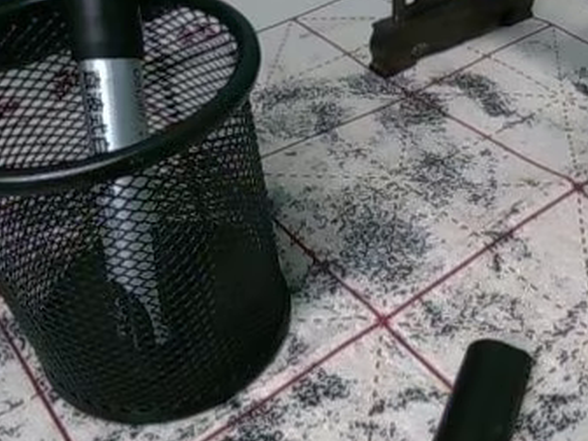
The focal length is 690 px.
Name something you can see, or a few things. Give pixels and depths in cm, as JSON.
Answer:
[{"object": "pen holder", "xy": [88, 212], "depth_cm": 15.9}]

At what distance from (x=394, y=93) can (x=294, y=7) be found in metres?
0.11

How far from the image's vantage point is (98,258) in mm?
169

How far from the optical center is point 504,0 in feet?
1.17

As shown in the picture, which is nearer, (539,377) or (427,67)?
(539,377)

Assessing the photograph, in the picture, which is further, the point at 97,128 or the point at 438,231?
the point at 438,231

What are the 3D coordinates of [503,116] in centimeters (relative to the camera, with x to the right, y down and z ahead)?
(9.5, -4.7, 30.8)

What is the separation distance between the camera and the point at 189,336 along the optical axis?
0.19 metres

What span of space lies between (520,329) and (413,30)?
0.572 feet

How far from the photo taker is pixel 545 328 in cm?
21.9

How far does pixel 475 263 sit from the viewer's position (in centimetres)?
24.4

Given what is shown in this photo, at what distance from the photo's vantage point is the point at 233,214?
188mm

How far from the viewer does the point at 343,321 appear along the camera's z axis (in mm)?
232

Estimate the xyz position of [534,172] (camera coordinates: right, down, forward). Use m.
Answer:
(0.100, -0.020, 0.278)

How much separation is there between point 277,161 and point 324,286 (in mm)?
76

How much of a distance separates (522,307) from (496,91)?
0.13m

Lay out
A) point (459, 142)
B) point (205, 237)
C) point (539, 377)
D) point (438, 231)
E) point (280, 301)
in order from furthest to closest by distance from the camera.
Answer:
point (459, 142) > point (438, 231) > point (280, 301) > point (539, 377) > point (205, 237)

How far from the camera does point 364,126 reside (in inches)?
12.33
